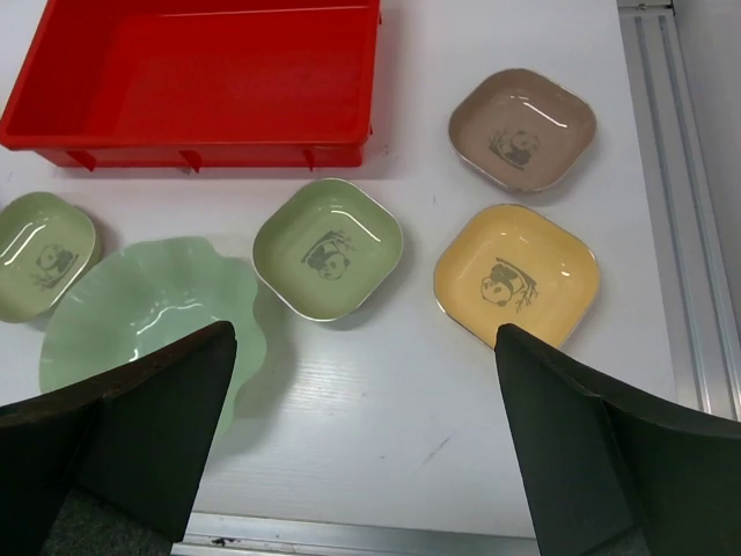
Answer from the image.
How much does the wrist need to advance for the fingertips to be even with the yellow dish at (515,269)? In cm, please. 23.6 cm
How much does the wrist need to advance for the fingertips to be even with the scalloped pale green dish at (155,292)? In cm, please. 22.5 cm
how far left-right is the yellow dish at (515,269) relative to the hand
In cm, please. right by 14.8 cm
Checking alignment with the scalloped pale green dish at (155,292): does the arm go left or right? left
